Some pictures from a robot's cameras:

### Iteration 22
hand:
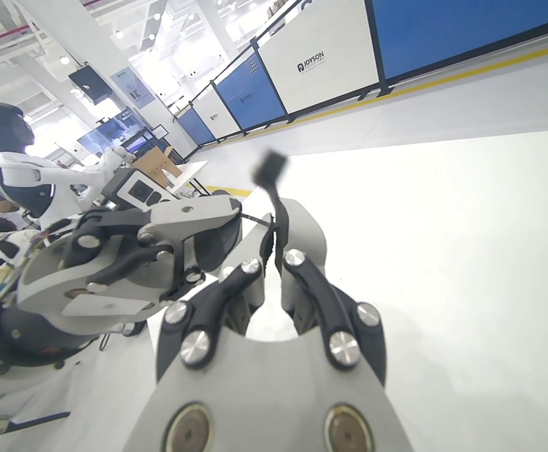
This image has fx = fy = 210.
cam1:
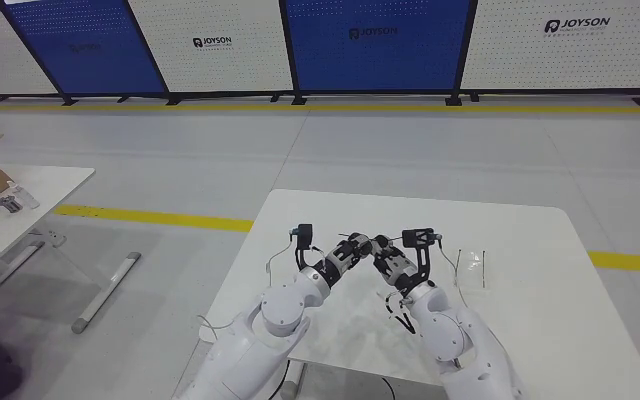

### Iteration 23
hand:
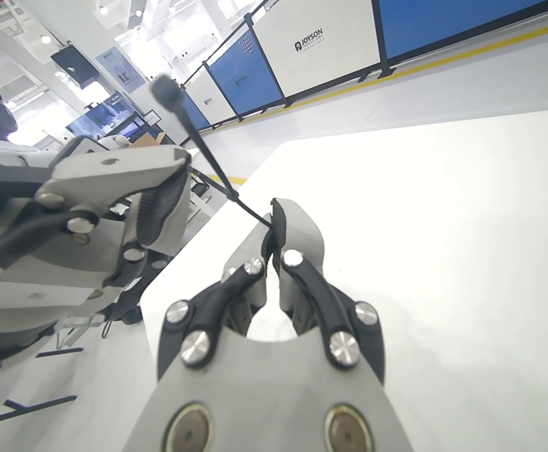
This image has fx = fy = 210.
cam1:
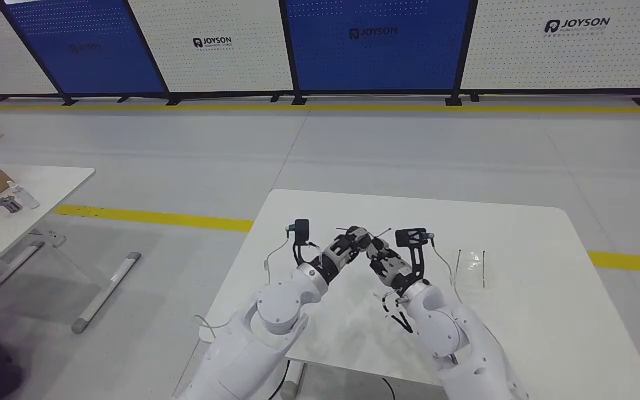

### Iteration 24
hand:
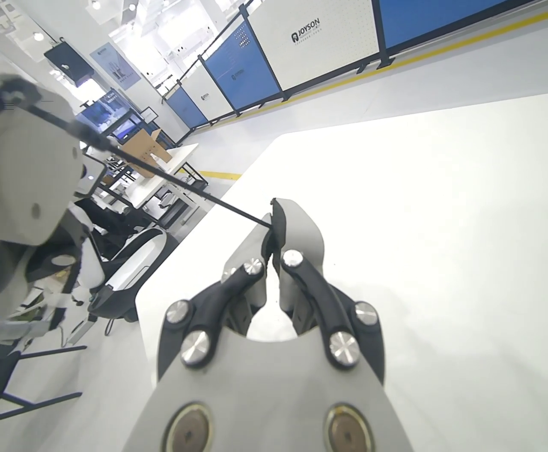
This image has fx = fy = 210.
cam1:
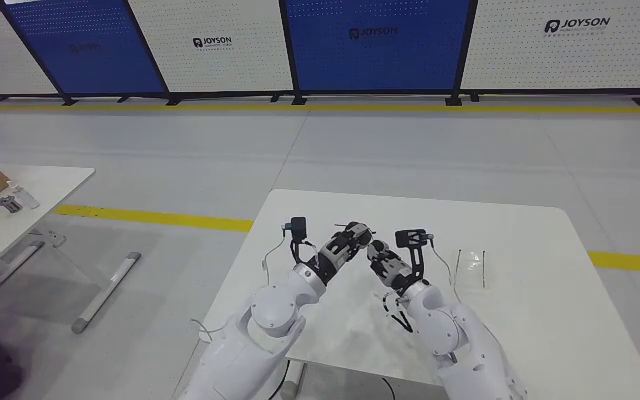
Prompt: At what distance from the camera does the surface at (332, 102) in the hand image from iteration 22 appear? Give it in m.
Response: 2.47m.

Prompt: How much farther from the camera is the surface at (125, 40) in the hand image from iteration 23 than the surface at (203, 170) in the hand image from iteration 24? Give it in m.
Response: 1.19m.

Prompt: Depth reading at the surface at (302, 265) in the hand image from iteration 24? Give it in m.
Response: 0.08m.

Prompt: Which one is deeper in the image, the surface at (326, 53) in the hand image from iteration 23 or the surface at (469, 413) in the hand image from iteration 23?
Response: The surface at (326, 53) in the hand image from iteration 23.

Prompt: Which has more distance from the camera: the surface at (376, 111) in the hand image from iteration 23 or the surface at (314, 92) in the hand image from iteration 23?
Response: The surface at (314, 92) in the hand image from iteration 23.

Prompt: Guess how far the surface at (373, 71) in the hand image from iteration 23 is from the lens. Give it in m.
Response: 2.08m.

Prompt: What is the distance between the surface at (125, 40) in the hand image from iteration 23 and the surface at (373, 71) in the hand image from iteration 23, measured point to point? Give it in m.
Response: 5.18m.

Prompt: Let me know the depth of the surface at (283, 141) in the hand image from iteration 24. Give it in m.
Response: 0.55m.

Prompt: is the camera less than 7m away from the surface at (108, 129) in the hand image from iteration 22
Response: Yes.

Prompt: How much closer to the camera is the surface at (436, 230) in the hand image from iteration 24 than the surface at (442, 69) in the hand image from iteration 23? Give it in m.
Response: 1.32m.

